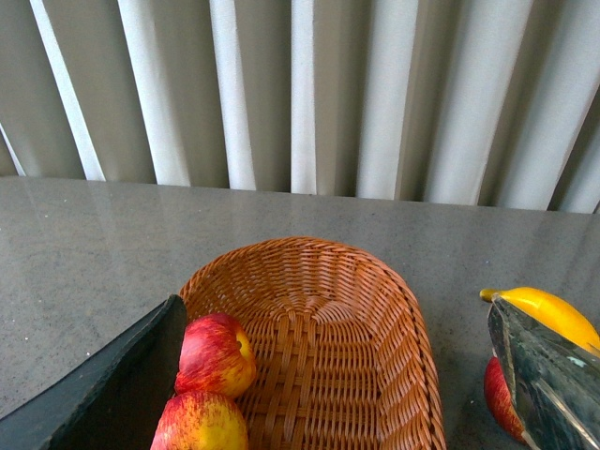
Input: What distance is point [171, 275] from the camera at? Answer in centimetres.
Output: 48.9
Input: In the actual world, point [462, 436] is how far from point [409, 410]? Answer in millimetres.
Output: 78
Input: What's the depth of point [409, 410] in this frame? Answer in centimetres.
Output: 27.4
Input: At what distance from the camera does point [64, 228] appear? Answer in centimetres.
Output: 59.6
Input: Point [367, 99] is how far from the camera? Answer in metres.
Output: 0.593
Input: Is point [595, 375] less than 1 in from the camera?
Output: No.
